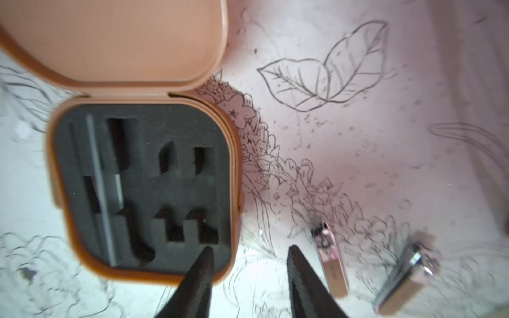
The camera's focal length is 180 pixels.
- sideways and up-down gripper shift to the silver nail clipper at (417,266): 9.8 centimeters right and 1.4 centimeters down
- sideways and up-down gripper shift to the metal nail clipper at (322,234): 4.1 centimeters right and 0.3 centimeters up
- TCP approach offset of the metal nail clipper at (322,234): 1.1 centimeters
- lens-to-silver nail clipper at (417,266) distance: 10.5 centimeters
